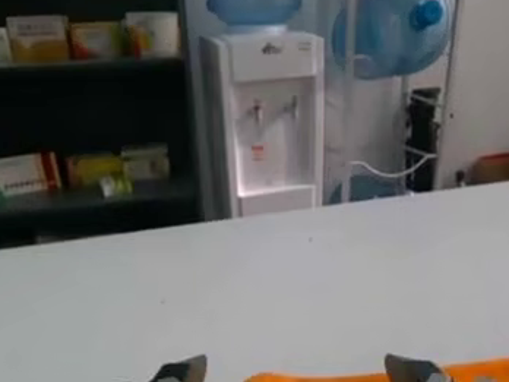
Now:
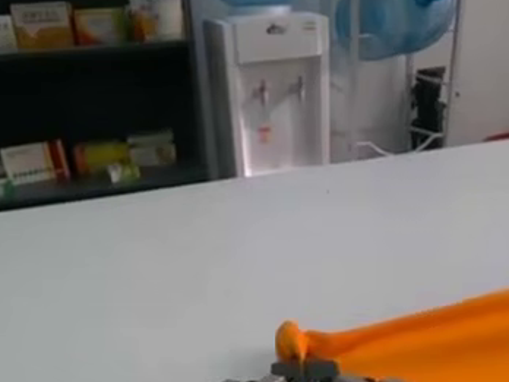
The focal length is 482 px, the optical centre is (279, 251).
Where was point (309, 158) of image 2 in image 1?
[302, 177]
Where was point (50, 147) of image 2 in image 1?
[43, 159]
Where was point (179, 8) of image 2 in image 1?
[175, 24]
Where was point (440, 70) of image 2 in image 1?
[435, 91]
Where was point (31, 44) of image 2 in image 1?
[26, 57]
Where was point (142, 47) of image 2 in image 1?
[138, 63]
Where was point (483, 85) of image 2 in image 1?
[477, 106]
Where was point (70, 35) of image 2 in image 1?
[66, 49]
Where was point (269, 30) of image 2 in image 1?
[265, 49]
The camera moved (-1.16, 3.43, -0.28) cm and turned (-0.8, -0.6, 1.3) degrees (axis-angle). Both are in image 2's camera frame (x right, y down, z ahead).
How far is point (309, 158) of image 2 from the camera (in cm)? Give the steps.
Match in image 1: (302, 177)
Lens distortion: small
Corrected for the turn = (302, 177) rotated by (0.8, 0.6, -1.3) degrees = (305, 169)
Disparity in y = 169 - 158 = 11 px
Pixels from centre = 169 - 251 = -82 px
Depth = (focal length * move down - pixels from centre * move ahead) / disparity = (482 * 3.43 - (-82) * (-0.28)) / 11 = (1653.26 - 22.96) / 11 = 1630.3 / 11 = 148.2 cm
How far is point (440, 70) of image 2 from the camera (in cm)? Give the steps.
Match in image 1: (435, 91)
Lens distortion: small
Corrected for the turn = (435, 91) rotated by (0.8, 0.6, -1.3) degrees = (438, 79)
Disparity in y = 79 - 70 = 9 px, too small to triangulate
Depth by eye ~ 169.1 cm
